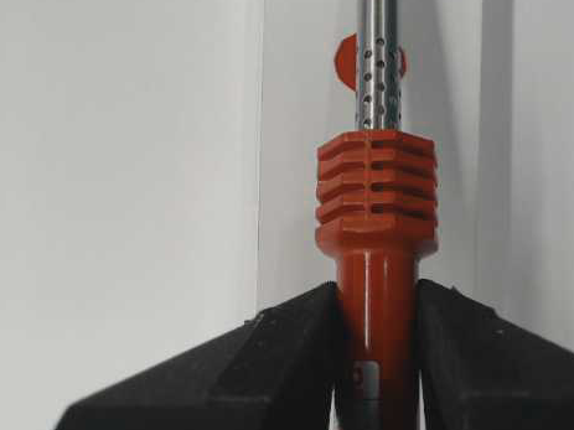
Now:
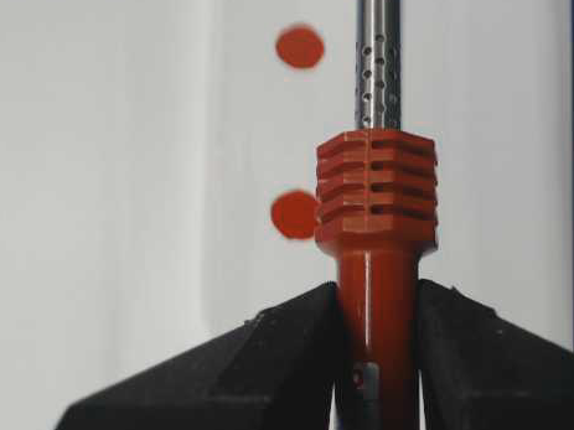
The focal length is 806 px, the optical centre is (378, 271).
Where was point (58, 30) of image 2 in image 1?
[19, 26]
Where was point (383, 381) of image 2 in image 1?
moved
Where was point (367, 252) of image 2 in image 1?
moved
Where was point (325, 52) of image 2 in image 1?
hidden
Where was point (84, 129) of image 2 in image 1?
[56, 164]
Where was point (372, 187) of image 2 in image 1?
moved
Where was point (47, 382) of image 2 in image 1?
out of view
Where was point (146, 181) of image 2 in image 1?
[140, 235]
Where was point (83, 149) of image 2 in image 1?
[54, 191]
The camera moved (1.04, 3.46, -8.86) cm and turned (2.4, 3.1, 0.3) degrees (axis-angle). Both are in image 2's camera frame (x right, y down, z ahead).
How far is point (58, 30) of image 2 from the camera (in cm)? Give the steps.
Match in image 1: (19, 26)
Lens distortion: small
Without the rotation = (19, 26) rotated by (-2.4, -3.1, -0.3) degrees = (-31, 59)
Disparity in x = -31 - 58 = -89 px
Pixels from centre = -31 - 378 = -409 px
Depth = (focal length * move right - pixels from centre * move ahead) / disparity = (806 * 1.04 - (-409) * (-8.86)) / (-89) = (838.24 - 3623.74) / (-89) = -2785.5 / (-89) = 31.3 cm
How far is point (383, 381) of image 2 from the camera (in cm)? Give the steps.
Match in image 1: it moved, so can't triangulate
Depth ~ 14.6 cm
